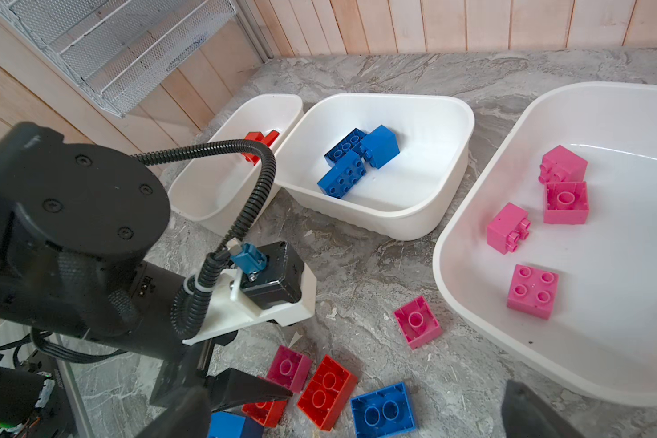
Operator: How far apart are the fingertips and the loose pink brick in cm?
Robot: 19.5 centimeters.
Operator: Left/right offset of the pink-brick tub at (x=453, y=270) with respect to the end effector in cm?
Robot: Right 9.1 centimeters.
Operator: From the fingertips, how far forward (along the gripper axis) is the pink-brick tub in cm?
Robot: 15.2 centimeters.
